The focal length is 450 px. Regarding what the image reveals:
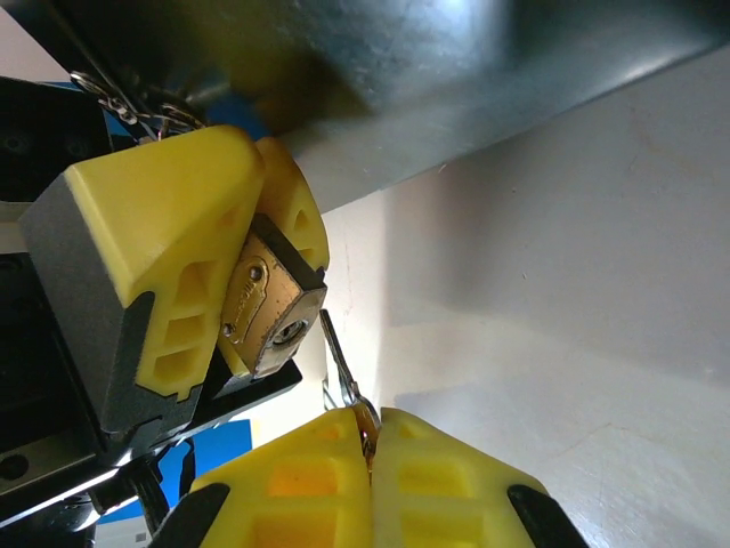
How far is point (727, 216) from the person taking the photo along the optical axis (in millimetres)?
106

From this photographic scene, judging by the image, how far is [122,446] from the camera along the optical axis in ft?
0.362

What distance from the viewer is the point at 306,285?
0.097 meters

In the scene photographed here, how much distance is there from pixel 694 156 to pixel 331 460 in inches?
4.51

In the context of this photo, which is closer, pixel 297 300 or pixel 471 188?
pixel 297 300

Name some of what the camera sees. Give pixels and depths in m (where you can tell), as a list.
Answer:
- key (340, 368)
- padlock (268, 309): 0.100 m

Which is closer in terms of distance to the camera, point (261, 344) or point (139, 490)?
point (261, 344)

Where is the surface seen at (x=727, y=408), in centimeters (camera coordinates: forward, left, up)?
(10.9, -9.0, -3.4)

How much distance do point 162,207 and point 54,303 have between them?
0.145ft

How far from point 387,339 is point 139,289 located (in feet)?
1.013

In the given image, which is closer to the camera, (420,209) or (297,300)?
(297,300)

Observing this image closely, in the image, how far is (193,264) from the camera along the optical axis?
9.5cm

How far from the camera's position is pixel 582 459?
161 millimetres

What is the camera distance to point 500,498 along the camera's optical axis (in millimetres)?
60

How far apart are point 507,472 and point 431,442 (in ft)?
0.045

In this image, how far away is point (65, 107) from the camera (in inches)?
6.13

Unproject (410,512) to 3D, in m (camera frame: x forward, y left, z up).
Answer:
(0.058, -0.006, -0.031)

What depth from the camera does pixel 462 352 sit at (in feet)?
0.809
